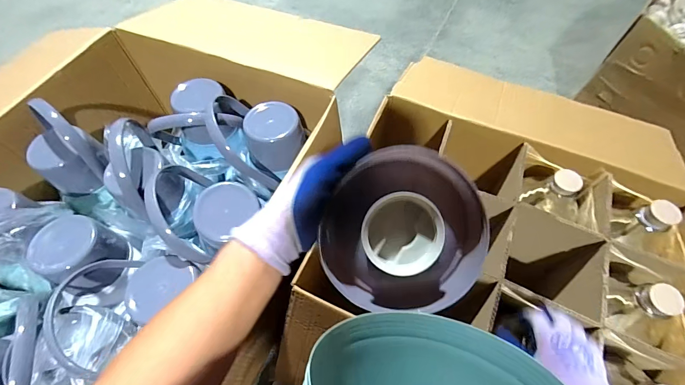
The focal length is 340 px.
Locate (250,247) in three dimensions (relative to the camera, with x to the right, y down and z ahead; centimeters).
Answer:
(-7.9, 4.7, 29.4)

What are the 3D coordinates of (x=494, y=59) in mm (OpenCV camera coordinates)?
(590, -520, 1339)

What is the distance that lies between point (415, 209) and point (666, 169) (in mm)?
671

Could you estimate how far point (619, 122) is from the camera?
741 millimetres

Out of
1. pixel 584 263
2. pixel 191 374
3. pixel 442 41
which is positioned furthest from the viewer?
pixel 442 41

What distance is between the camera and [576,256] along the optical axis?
63.1 cm

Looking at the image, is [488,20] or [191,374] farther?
[488,20]

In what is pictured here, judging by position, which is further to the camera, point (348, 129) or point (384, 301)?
point (348, 129)

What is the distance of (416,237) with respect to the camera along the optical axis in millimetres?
338

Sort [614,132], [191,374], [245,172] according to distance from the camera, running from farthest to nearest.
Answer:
[614,132] → [245,172] → [191,374]

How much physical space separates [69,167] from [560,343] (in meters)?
0.750

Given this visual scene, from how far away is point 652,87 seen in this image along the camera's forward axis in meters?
0.929

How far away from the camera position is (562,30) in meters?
1.441

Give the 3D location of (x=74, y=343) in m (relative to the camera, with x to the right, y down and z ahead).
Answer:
(-0.328, 0.185, 0.421)

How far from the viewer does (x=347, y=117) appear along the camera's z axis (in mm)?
1140

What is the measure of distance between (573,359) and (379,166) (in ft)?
1.022

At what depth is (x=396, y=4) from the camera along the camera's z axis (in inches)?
59.38

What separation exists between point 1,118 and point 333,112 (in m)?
0.532

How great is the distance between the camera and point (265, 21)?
0.797m

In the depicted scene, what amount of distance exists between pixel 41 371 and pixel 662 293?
0.825m

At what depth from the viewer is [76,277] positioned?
0.469 m

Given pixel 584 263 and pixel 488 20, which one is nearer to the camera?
pixel 584 263

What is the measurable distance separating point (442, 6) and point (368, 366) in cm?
161.9
